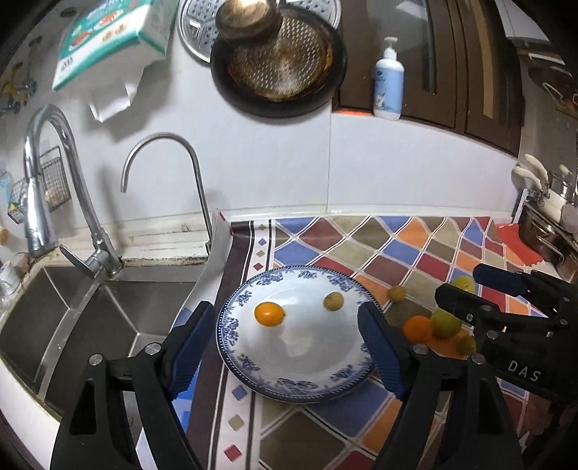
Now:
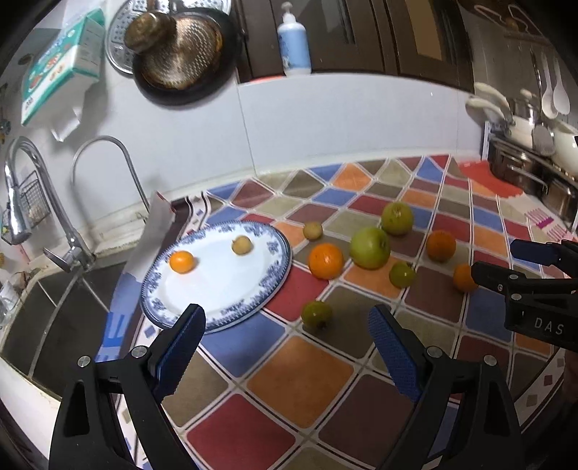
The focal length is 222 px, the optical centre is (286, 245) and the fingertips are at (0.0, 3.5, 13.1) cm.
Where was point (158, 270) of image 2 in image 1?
[233, 316]
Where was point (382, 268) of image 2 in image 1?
[452, 337]
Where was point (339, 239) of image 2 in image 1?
[419, 305]
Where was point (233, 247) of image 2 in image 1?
[325, 303]
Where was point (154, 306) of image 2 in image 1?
[243, 365]
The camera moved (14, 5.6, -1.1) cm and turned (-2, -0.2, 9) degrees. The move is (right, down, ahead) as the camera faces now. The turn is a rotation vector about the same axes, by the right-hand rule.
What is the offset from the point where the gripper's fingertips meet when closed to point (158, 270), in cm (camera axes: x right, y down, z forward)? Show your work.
Match in image 1: (233, 316)
Lens distortion: too large to triangulate
Depth by eye ≈ 29.8 cm
Right of the camera ≈ -19.5 cm
Down from the camera ≈ 3.9 cm
From the fingertips = (right, down, depth) - fingertips = (-19.5, 3.9, 29.8) - (0.0, 3.5, 13.1) = (-19.5, 0.4, 16.7) cm
If I closed now, would that point be between the fingertips? no
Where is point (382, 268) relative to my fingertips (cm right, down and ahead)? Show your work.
Match in image 1: (452, 337)
Lens distortion: too large to triangulate
Depth by eye ≈ 24.9 cm
Right of the camera ≈ 11.6 cm
Down from the camera ≈ 2.7 cm
From the fingertips = (right, down, depth) - fingertips = (11.6, 2.7, 24.9) - (0.0, 3.5, 13.1) = (11.6, -0.8, 11.8) cm
If I closed now, would that point be between the fingertips? no
